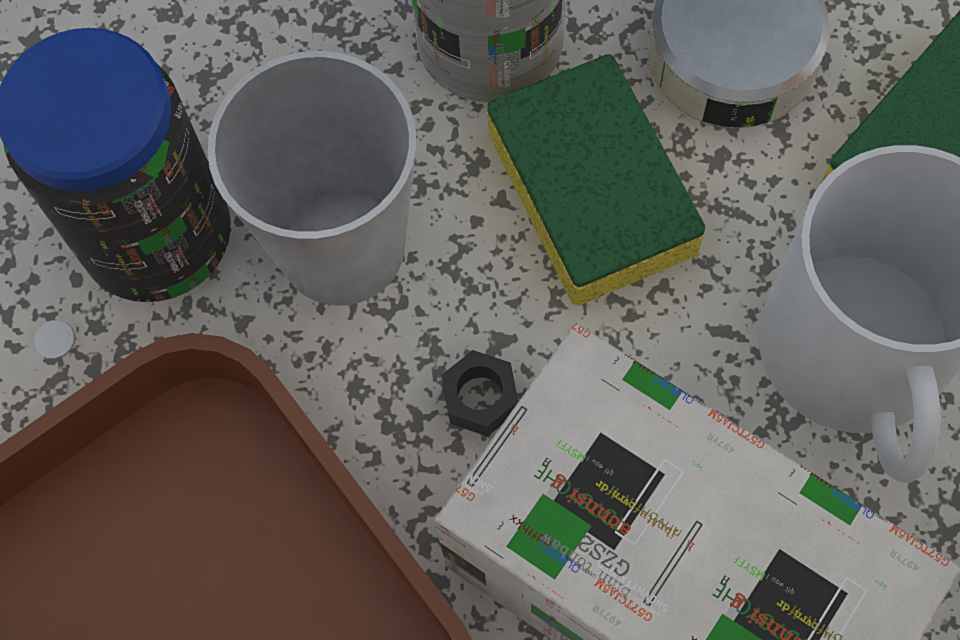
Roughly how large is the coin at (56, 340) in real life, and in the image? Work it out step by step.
True size ≈ 1.9 cm
Endpoints: (34, 340), (74, 340)
Apparent size = 74 − 34 = 40 px
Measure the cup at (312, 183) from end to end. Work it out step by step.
True size ≈ 8.3 cm
Endpoints: (251, 233), (408, 106)
Apparent size = √((408 − 251)² + (233 − 106)²) = 202 px
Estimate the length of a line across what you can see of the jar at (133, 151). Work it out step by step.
True size ≈ 7.3 cm
Endpoints: (46, 214), (186, 114)
Apparent size = √((186 − 46)² + (214 − 114)²) = 172 px
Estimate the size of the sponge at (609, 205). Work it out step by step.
True size ≈ 10.6 cm
Endpoints: (546, 79), (645, 277)
Apparent size = √((645 − 546)² + (277 − 79)²) = 221 px
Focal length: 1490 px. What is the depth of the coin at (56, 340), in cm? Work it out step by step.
Distance = focal length × true size ÷ apparent size = 1490 × 1.9 ÷ 40 = 70.8 cm
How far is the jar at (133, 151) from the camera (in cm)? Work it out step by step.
Distance = focal length × true size ÷ apparent size = 1490 × 7.3 ÷ 172 = 63.2 cm
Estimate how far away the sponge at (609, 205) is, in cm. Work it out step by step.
Distance = focal length × true size ÷ apparent size = 1490 × 10.6 ÷ 221 = 71.5 cm
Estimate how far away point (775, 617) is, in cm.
55.6
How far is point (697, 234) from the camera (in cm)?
68.2
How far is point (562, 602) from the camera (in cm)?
56.0
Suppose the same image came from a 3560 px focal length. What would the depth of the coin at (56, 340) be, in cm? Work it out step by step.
Distance = focal length × true size ÷ apparent size = 3560 × 1.9 ÷ 40 = 169.1 cm
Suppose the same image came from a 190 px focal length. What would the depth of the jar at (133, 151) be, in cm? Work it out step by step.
Distance = focal length × true size ÷ apparent size = 190 × 7.3 ÷ 172 = 8.1 cm
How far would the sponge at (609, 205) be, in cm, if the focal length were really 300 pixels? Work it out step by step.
Distance = focal length × true size ÷ apparent size = 300 × 10.6 ÷ 221 = 14.4 cm
